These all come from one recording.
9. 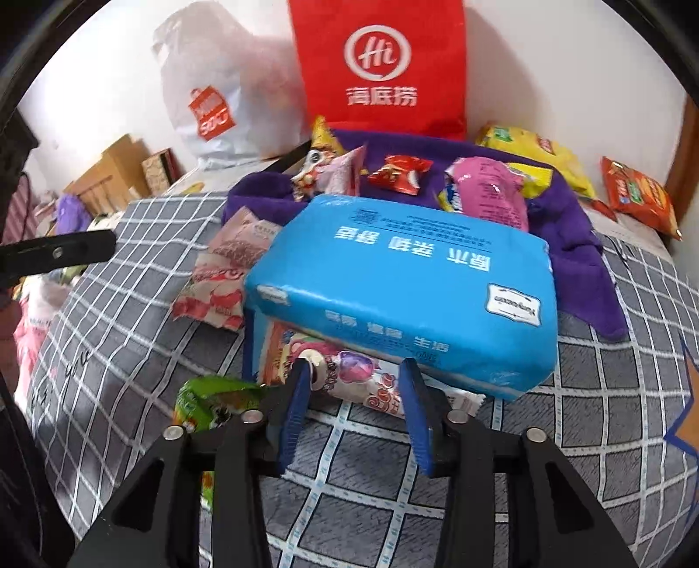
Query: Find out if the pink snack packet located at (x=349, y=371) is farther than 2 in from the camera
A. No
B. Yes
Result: B. Yes
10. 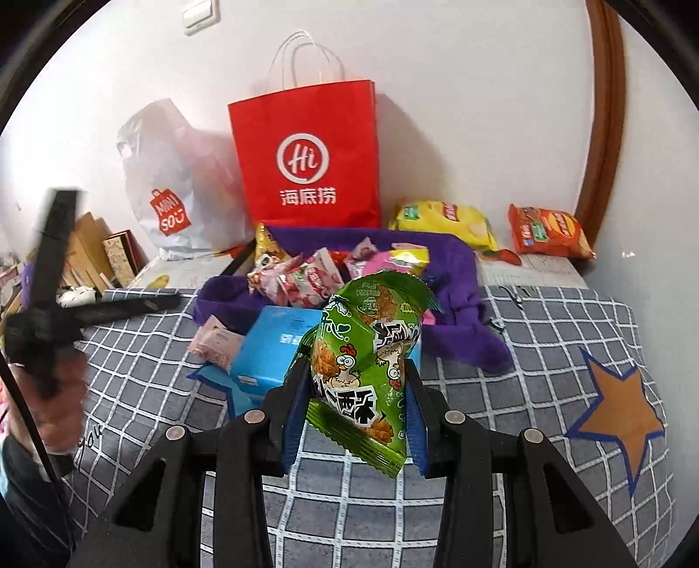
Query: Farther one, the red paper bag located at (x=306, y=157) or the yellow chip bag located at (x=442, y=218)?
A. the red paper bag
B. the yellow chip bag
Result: B. the yellow chip bag
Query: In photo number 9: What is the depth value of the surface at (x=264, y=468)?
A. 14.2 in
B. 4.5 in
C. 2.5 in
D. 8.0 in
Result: C. 2.5 in
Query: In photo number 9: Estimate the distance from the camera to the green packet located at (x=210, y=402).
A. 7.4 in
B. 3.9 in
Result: B. 3.9 in
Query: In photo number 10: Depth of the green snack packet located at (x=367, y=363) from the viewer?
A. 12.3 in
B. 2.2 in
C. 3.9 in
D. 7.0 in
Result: C. 3.9 in
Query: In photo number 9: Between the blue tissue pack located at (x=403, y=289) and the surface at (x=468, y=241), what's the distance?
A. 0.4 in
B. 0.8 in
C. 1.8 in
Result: C. 1.8 in
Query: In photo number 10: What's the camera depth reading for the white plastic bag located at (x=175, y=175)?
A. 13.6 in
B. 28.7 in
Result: A. 13.6 in
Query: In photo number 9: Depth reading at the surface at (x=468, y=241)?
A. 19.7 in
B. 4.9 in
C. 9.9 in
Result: B. 4.9 in
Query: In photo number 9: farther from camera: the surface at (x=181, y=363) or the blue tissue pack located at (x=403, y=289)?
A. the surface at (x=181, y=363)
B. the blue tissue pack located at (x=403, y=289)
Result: A. the surface at (x=181, y=363)
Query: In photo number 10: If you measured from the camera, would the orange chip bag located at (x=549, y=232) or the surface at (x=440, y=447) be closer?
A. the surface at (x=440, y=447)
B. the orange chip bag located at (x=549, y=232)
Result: A. the surface at (x=440, y=447)
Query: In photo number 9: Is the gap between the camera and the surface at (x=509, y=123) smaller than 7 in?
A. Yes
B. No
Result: B. No
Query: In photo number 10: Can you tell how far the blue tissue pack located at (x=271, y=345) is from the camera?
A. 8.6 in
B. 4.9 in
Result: A. 8.6 in
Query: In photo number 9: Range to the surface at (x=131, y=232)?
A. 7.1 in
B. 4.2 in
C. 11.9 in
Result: C. 11.9 in
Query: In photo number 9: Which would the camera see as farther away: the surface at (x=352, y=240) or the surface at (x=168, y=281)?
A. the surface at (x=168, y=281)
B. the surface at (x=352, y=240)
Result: A. the surface at (x=168, y=281)
